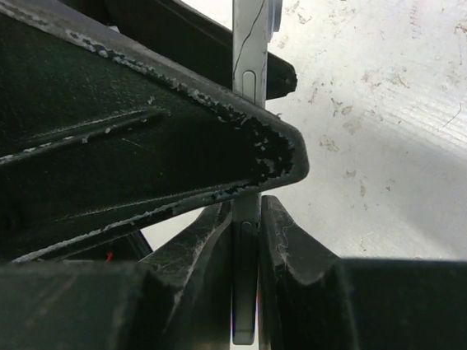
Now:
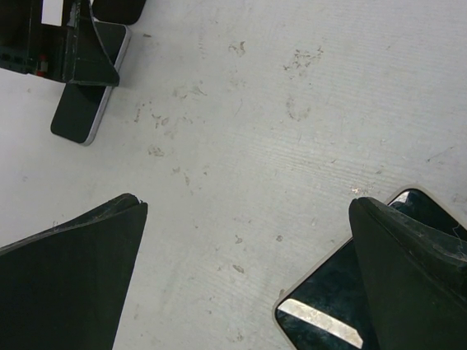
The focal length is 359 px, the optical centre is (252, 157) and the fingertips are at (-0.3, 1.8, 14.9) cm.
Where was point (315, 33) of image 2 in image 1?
out of view
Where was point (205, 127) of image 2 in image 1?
[399, 129]
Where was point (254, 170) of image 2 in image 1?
[461, 205]
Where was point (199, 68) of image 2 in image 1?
[405, 51]
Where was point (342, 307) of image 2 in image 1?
out of view
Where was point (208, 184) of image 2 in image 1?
[389, 203]
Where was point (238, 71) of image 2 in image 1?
[463, 63]
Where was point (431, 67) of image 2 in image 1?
out of view
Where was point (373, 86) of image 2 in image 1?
out of view
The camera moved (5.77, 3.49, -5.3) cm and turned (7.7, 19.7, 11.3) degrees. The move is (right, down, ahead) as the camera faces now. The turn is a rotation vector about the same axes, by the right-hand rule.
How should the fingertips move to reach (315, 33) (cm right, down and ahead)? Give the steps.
In image 1: out of view, so can't triangulate
Depth by eye ~ 32.5 cm
Right of the camera = (x - centre x) * depth / focal length = (315 - 252) * 32.5 / 359 = 5.7 cm
Down from the camera = (y - centre y) * depth / focal length = (33 - 157) * 32.5 / 359 = -11.2 cm
From the fingertips = (right, down, depth) - fingertips = (5.7, -11.2, 32.5) - (-0.3, 1.8, 14.9) = (6.0, -13.0, 17.6) cm
Would the fingertips close on that exact spot? no
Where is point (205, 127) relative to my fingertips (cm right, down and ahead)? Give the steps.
In image 1: (399, 129)
Lens distortion: small
Without the rotation = (399, 129) rotated by (-7.7, -19.7, -11.3) degrees = (265, 163)
Parallax in x = 265 - 205 = 60 px
Pixels from centre = 265 - 252 = 13 px
Depth = (focal length * move right - pixels from centre * move ahead) / parallax = (359 * 5.77 - 13 * (-5.3)) / 60 = (2071.43 - (-68.9)) / 60 = 2140.33 / 60 = 35.7 cm
Right of the camera = (x - centre x) * depth / focal length = (205 - 252) * 35.7 / 359 = -4.7 cm
Down from the camera = (y - centre y) * depth / focal length = (127 - 157) * 35.7 / 359 = -3.0 cm
From the fingertips = (right, down, depth) - fingertips = (-4.7, -3.0, 35.7) - (-0.3, 1.8, 14.9) = (-4.4, -4.8, 20.8) cm
Would the fingertips close on that exact spot? no
